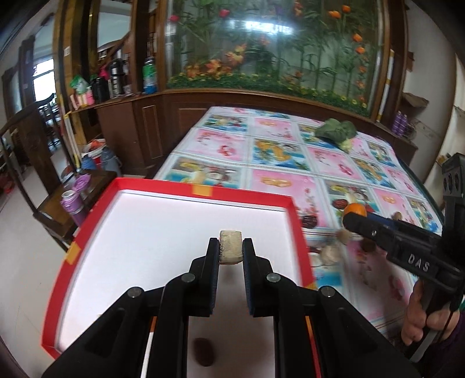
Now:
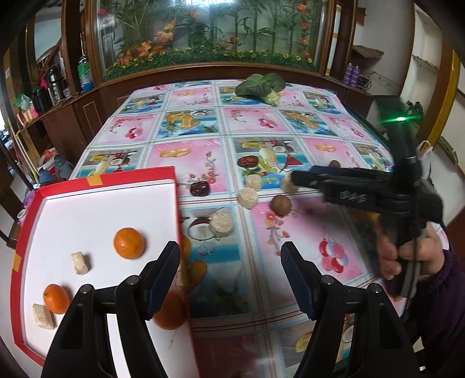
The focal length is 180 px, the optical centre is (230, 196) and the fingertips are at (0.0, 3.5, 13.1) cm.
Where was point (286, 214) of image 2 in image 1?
[369, 252]
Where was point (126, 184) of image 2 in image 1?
[239, 203]
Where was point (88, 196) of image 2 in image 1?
[186, 204]
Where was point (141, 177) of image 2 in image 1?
[258, 200]
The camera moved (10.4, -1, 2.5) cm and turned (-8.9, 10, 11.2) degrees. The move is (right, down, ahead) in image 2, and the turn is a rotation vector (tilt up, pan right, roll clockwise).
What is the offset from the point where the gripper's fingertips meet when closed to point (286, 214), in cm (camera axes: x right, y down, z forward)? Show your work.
Match in image 1: (369, 252)
Lens distortion: too large to triangulate
Depth by eye ≈ 20.5 cm
Right of the camera ≈ 6.7 cm
Down from the camera ≈ 2.0 cm
From the fingertips = (right, down, depth) − fingertips = (6.7, 2.0, 20.5) − (0.0, 3.5, 13.1) = (6.7, -1.5, 7.4) cm
Between the fingers? no
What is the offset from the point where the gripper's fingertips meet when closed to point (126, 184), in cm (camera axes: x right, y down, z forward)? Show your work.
Match in image 1: (239, 203)
Lens distortion: too large to triangulate
Depth by eye ≈ 20.9 cm
Right of the camera ≈ -13.7 cm
Down from the camera ≈ -1.6 cm
From the fingertips = (right, down, depth) − fingertips = (-13.7, -1.6, 20.9) − (0.0, 3.5, 13.1) = (-13.7, -5.1, 7.8) cm
Between the fingers? no
